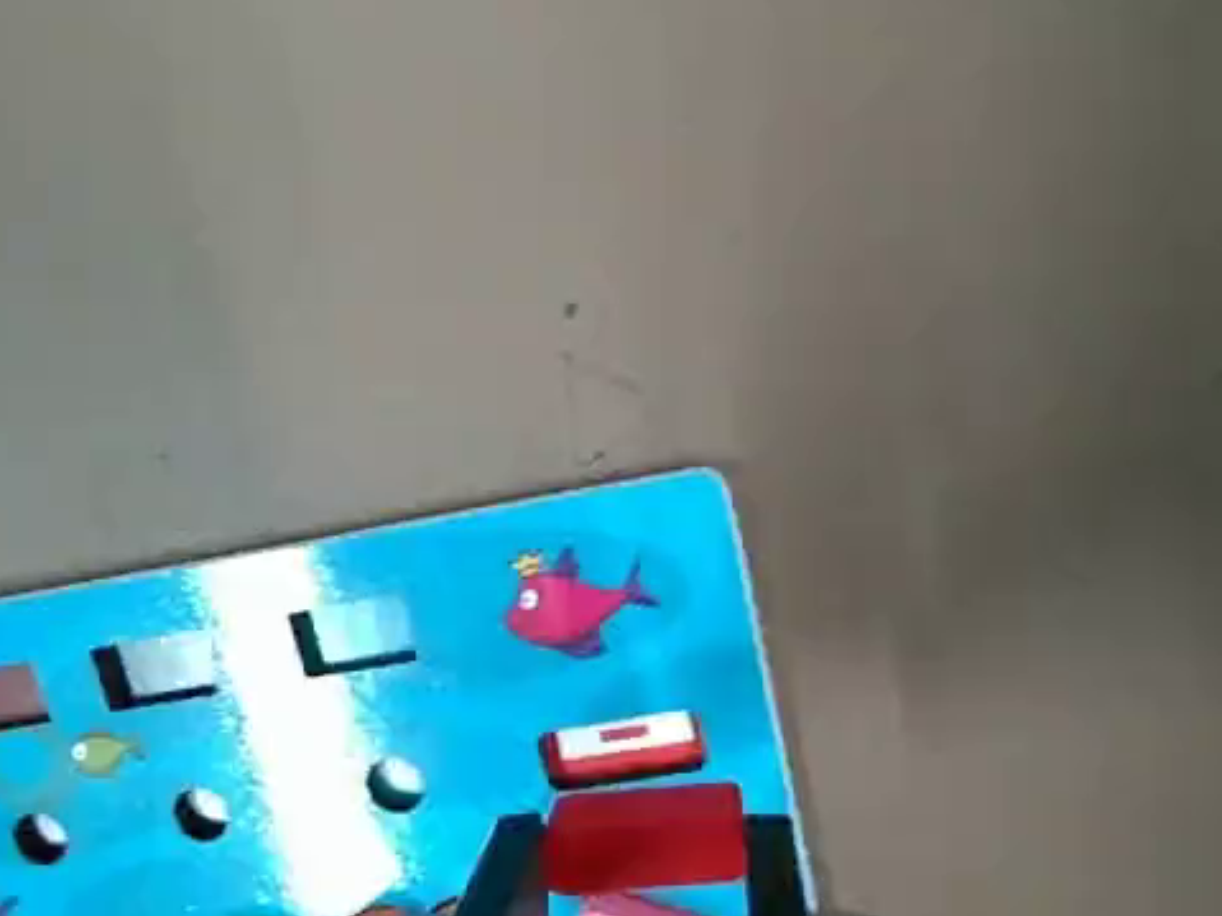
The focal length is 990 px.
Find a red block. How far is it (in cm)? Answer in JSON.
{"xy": [631, 838], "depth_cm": 15.2}
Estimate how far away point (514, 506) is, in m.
0.195
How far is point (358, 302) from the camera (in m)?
0.192
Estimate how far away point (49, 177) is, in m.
0.193
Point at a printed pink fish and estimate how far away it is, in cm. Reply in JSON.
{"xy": [557, 611], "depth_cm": 19.8}
